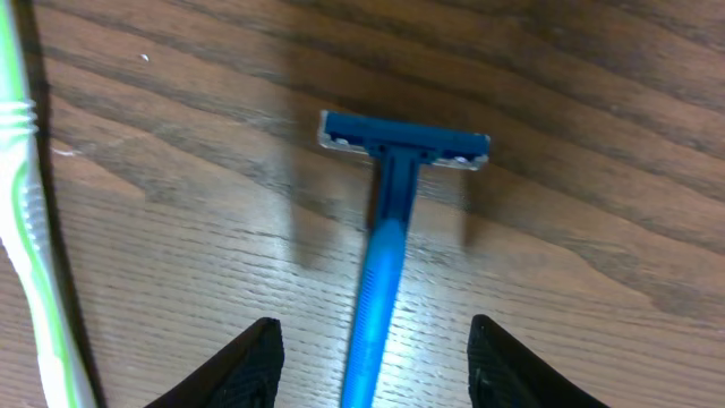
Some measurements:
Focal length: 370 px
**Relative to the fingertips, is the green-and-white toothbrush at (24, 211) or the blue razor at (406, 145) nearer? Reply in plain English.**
The blue razor.

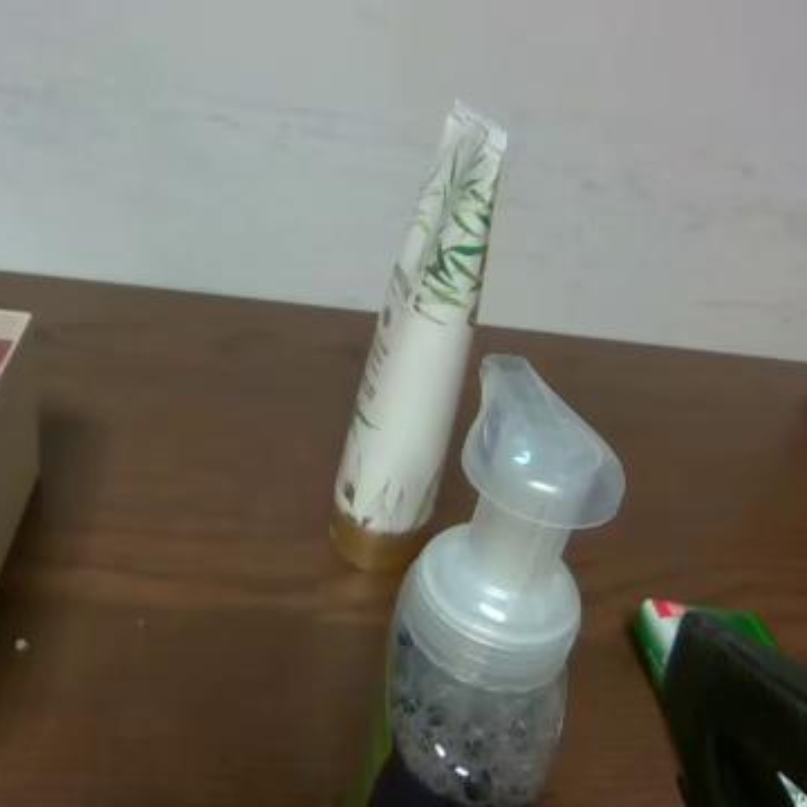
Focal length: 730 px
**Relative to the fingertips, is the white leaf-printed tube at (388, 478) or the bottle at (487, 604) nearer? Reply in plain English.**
The bottle.

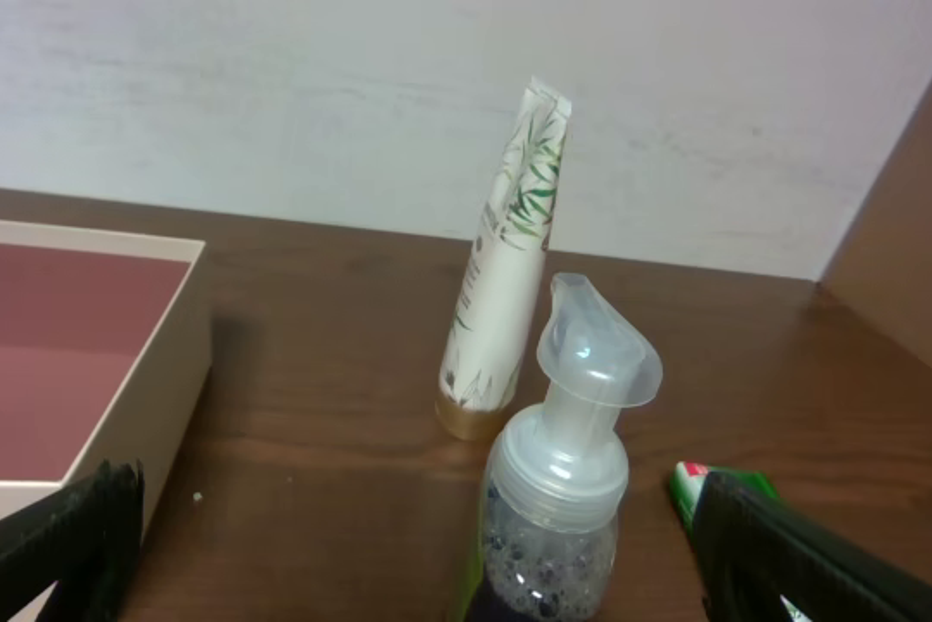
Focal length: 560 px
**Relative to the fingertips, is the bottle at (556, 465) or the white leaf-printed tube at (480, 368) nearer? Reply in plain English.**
The bottle.

